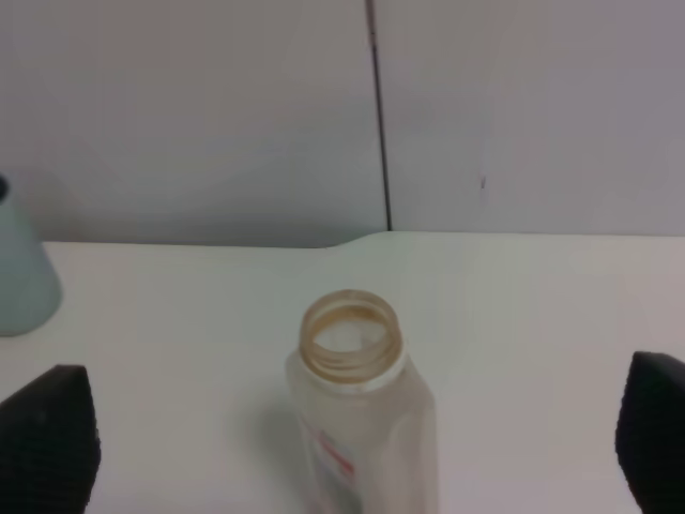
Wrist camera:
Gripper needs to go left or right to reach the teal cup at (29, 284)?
left

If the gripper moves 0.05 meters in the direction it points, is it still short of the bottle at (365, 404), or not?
yes

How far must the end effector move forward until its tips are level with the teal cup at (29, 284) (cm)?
33.9

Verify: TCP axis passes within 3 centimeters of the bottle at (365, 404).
no

